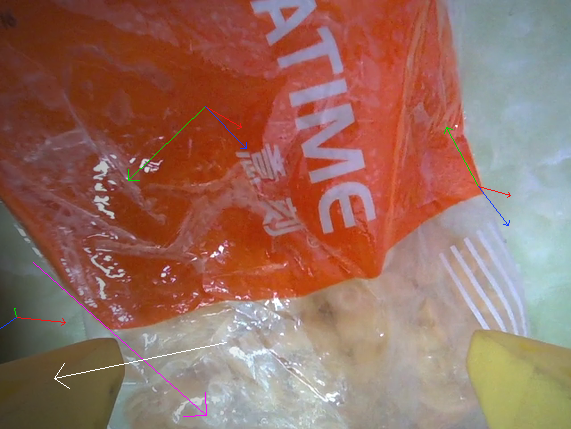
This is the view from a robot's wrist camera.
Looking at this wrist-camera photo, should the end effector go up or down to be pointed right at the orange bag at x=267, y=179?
It has to go up to point at the orange bag at x=267, y=179.
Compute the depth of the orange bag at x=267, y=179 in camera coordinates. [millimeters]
91 mm, roughly.
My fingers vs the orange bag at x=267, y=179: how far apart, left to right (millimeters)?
From here, 7 mm left.
